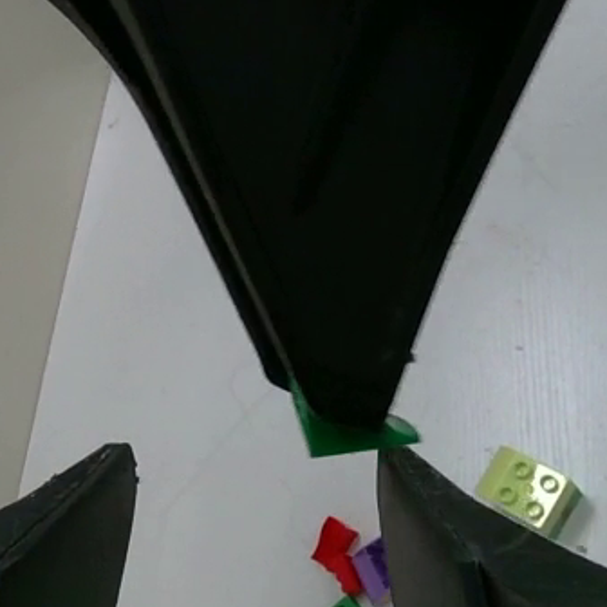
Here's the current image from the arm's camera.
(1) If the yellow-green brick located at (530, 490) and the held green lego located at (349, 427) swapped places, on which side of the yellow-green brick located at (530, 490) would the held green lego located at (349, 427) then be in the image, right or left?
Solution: right
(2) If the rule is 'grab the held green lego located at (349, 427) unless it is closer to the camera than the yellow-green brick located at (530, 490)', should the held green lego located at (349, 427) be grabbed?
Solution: no
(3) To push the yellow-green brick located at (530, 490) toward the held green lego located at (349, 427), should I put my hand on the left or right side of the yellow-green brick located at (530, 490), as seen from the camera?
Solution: right
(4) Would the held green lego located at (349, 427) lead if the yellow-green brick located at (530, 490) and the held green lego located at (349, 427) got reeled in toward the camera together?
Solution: yes
